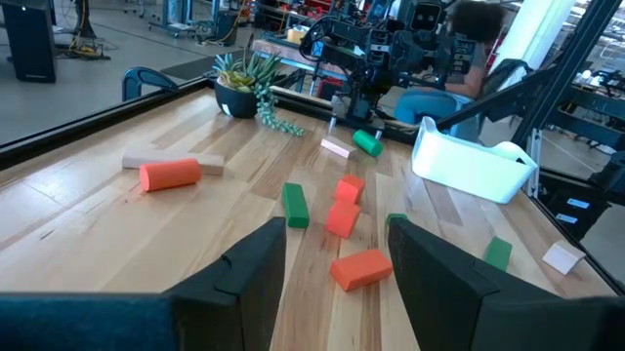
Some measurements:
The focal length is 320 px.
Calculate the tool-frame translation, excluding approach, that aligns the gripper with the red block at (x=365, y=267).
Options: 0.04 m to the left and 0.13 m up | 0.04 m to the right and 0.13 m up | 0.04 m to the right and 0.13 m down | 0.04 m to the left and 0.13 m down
0.04 m to the right and 0.13 m down

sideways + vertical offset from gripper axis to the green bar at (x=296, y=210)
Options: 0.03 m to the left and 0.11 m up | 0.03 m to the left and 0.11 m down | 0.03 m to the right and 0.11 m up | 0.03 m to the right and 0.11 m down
0.03 m to the left and 0.11 m down

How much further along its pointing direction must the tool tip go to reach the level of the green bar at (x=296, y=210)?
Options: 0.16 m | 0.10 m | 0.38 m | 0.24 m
0.24 m

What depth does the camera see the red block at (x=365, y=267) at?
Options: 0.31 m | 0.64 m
0.31 m

